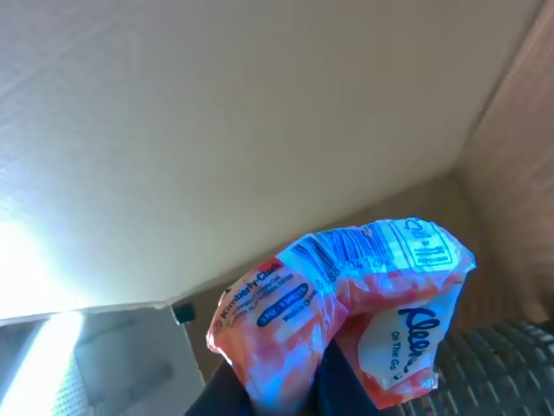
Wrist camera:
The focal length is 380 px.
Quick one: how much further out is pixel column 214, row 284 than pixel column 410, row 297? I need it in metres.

0.871 meters

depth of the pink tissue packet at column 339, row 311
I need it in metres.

0.086 meters

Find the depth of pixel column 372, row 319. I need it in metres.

0.098 meters

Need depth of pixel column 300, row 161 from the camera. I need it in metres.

0.402 meters

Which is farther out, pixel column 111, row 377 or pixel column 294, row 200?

Pixel column 111, row 377

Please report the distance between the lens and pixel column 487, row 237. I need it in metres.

0.721 meters

